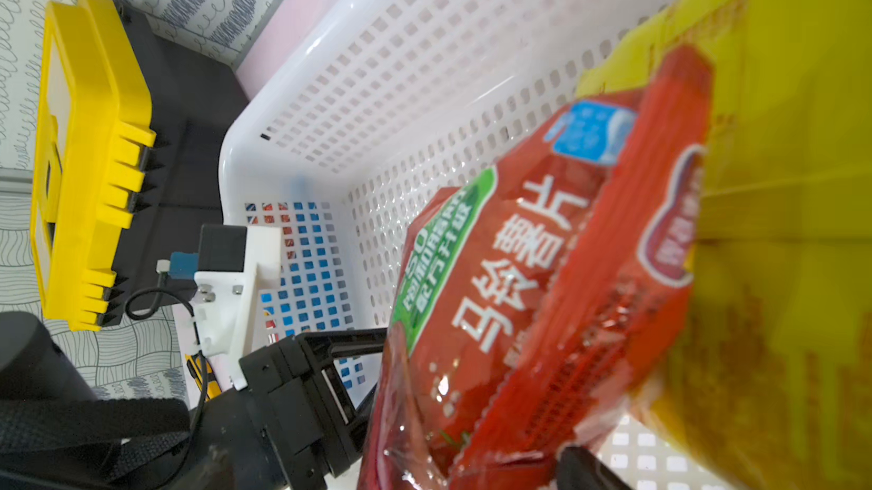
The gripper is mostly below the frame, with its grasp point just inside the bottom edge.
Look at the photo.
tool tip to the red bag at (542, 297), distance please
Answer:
5.9 cm
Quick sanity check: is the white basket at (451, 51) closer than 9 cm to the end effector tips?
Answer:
no
